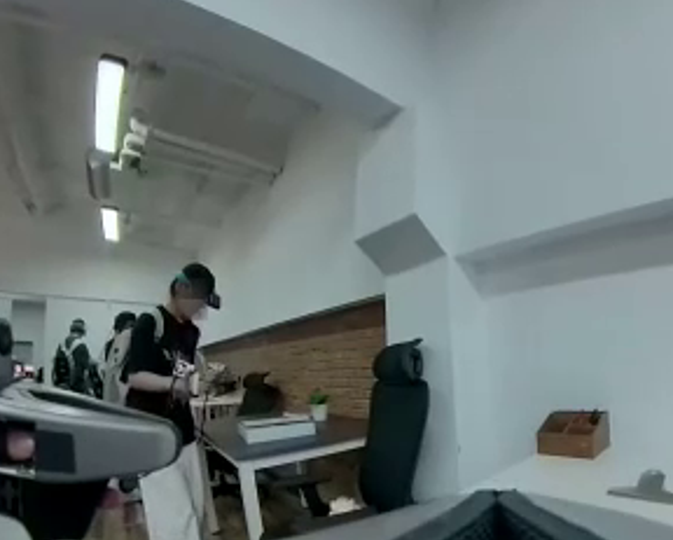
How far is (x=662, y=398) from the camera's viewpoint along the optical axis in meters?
0.676

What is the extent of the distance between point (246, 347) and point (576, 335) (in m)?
3.520

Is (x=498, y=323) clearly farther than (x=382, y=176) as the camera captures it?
No

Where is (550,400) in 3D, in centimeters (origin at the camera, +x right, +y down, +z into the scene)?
(71.6, 46.0, 101.2)

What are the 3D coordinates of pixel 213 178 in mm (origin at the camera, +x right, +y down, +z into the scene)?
(-1396, -1007, 4236)

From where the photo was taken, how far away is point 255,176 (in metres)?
3.717

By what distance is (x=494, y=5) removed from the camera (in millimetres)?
1393

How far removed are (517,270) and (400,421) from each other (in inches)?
28.68

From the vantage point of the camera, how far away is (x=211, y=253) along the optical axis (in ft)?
18.312

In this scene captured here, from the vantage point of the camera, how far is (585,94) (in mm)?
927

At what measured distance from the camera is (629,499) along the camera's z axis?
425mm

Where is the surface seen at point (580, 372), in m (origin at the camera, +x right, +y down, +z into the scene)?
(0.783, 0.338, 0.933)

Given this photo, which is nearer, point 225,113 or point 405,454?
point 405,454

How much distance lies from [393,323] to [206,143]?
2.666 metres

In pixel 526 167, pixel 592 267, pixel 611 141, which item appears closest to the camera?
pixel 611 141

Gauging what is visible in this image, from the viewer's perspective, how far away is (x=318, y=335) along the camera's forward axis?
2.565 metres

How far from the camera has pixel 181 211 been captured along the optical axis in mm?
5047

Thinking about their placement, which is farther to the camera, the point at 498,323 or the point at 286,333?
the point at 286,333

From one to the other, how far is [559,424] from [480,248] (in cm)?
69.6

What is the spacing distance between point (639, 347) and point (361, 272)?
1.409 m

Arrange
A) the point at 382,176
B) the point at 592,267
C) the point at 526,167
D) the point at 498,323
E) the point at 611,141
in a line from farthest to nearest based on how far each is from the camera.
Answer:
1. the point at 382,176
2. the point at 498,323
3. the point at 526,167
4. the point at 592,267
5. the point at 611,141

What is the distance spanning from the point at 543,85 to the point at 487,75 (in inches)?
12.37

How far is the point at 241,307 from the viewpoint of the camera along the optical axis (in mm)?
3810
